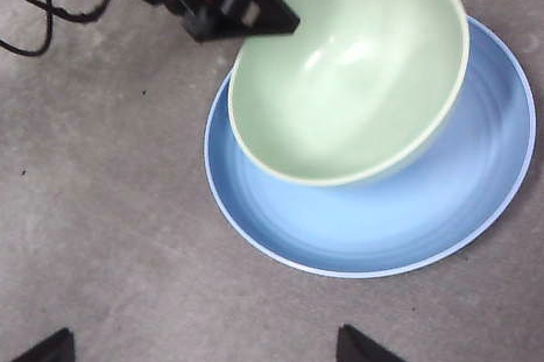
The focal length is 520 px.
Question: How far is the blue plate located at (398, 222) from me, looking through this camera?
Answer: approximately 325 mm

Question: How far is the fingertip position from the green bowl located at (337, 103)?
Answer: approximately 263 mm

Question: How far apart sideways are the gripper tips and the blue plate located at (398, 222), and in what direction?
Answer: right 119 mm

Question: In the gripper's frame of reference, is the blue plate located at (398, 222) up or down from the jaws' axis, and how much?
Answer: down 48 mm

